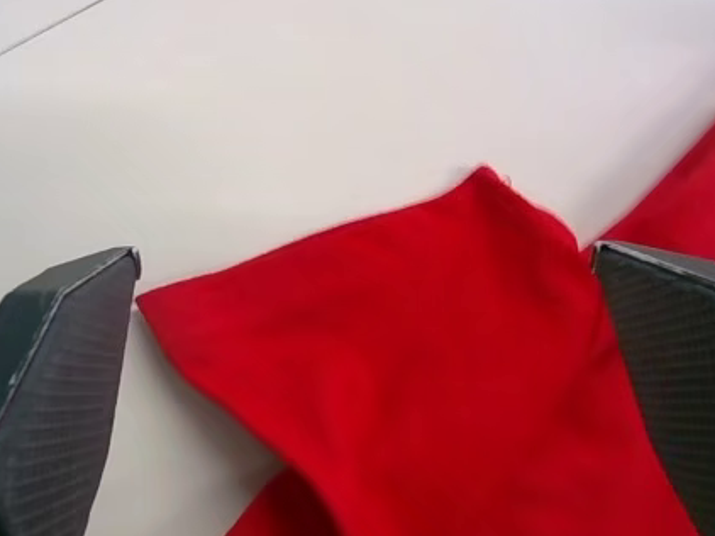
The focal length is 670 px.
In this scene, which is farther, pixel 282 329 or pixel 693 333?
pixel 282 329

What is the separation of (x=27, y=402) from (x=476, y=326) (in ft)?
0.438

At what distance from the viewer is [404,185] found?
197 mm

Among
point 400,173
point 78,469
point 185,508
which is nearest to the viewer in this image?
point 78,469

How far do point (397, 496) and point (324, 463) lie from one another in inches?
0.66

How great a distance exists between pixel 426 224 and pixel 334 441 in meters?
0.071

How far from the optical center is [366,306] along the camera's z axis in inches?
6.79

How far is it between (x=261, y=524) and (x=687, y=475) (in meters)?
0.087

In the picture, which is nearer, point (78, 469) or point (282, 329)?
point (78, 469)

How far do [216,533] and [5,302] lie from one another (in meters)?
0.085

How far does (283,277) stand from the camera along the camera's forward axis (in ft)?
0.556

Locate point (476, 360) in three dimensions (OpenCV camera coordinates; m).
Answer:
(0.029, 0.023, 0.172)

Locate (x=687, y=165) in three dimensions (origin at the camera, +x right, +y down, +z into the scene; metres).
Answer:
(0.111, -0.035, 0.233)

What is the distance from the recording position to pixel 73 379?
0.071m

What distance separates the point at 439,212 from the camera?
7.71 inches

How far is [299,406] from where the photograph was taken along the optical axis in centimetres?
15.1

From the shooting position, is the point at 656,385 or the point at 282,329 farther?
the point at 282,329

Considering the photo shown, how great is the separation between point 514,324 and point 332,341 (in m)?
0.050

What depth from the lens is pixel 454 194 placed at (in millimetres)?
201

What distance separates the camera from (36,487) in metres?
0.062

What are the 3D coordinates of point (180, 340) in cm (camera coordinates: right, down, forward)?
(-4.1, 1.7, 15.4)

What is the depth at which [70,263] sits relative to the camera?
0.087 meters

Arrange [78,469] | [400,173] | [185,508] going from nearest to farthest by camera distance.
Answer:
[78,469] → [185,508] → [400,173]
